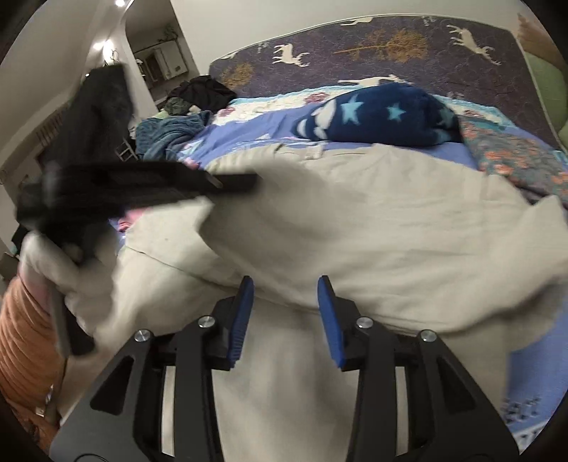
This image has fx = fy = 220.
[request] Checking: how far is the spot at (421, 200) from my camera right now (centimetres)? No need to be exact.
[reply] 17 cm
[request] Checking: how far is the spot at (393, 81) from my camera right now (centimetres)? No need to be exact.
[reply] 61 cm
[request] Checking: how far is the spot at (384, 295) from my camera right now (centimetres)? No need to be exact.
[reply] 12 cm
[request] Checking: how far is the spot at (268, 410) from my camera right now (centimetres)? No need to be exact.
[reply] 9 cm
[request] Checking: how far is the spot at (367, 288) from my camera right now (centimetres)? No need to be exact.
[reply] 13 cm
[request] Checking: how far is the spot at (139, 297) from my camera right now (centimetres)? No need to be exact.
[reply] 18 cm
